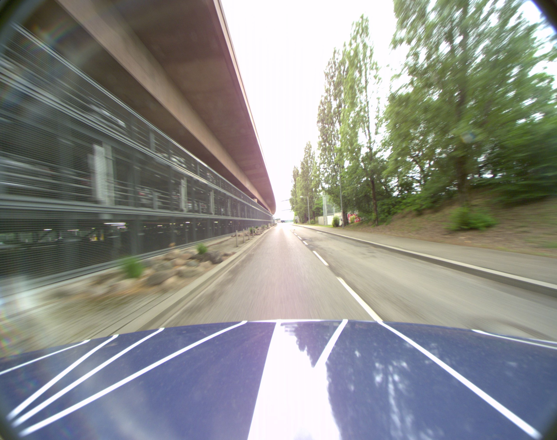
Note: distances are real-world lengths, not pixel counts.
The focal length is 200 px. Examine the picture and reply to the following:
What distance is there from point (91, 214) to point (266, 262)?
576 centimetres

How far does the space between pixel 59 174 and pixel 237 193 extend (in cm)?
1993

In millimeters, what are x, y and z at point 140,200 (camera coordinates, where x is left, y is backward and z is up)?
(5717, -8065, 878)

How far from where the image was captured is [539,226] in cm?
820

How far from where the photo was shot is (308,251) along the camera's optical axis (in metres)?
10.4

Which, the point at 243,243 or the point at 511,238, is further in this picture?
the point at 243,243

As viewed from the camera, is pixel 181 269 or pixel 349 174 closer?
pixel 181 269

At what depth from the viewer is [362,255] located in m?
8.93

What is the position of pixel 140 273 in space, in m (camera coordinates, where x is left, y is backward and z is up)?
(3.54, -4.98, -1.31)

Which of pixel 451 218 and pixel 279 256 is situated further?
pixel 451 218

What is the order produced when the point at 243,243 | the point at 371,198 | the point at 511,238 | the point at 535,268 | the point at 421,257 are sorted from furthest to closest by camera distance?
the point at 371,198 → the point at 243,243 → the point at 511,238 → the point at 421,257 → the point at 535,268

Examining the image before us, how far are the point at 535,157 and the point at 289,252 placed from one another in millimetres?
13023

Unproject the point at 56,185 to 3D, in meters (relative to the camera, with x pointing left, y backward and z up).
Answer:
(5.67, -4.98, 0.92)

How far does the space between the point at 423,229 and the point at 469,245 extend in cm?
544

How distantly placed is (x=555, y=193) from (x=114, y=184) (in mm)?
19207

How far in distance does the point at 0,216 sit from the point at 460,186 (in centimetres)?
1695

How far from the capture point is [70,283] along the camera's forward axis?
5.09m

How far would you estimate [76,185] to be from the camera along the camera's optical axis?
6598 mm

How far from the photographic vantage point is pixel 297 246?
1237cm

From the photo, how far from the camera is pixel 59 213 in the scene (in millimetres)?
4936

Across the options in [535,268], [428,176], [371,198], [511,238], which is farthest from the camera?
[371,198]

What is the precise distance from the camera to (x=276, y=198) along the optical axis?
76678 millimetres

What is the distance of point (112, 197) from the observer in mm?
6718
